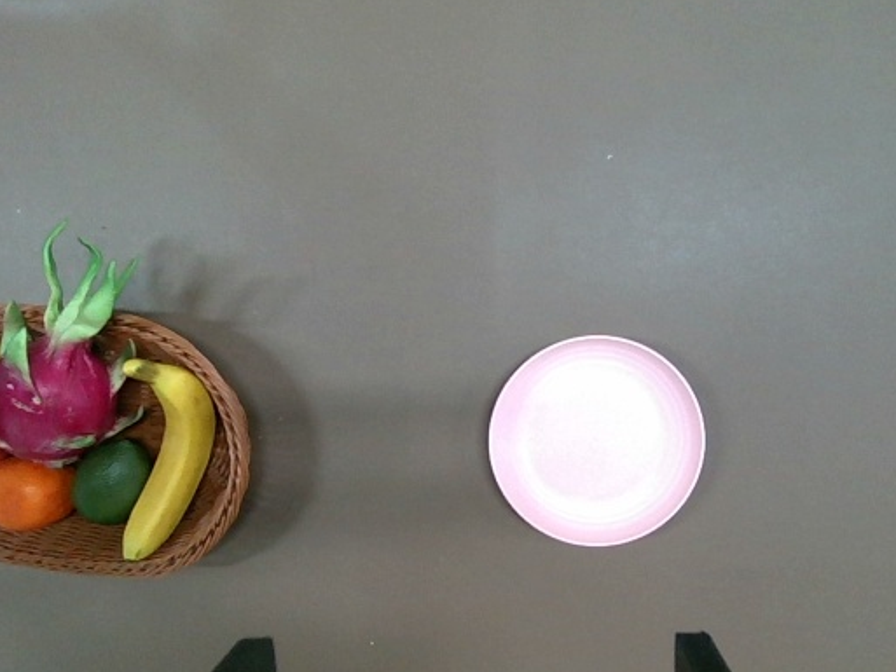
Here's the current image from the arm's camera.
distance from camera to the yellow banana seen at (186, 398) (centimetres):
59.1
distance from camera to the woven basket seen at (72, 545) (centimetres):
63.5
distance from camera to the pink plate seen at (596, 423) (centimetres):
62.7
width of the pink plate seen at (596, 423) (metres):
0.194
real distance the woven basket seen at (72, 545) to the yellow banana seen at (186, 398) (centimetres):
19.6
